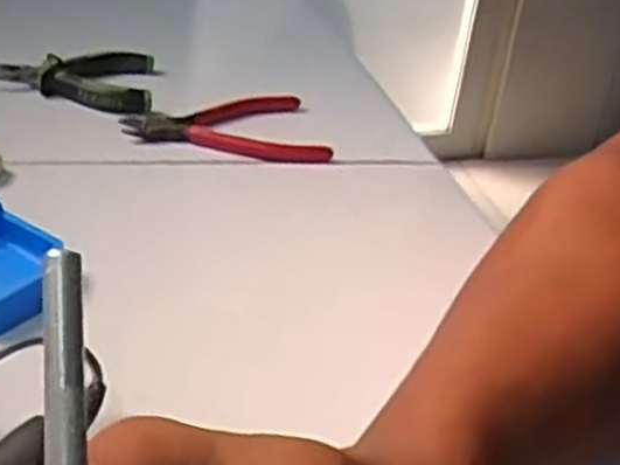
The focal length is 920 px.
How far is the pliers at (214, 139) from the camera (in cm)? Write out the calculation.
Opposite edges: (119, 120), (333, 157)
Actual size across the line of sight ≈ 13.6 cm
Size in pixels = √((333 - 119)² + (157 - 120)²) = 217 px
Depth = focal length × actual size / size in pixels = 920 × 13.6 / 217 = 57.7 cm
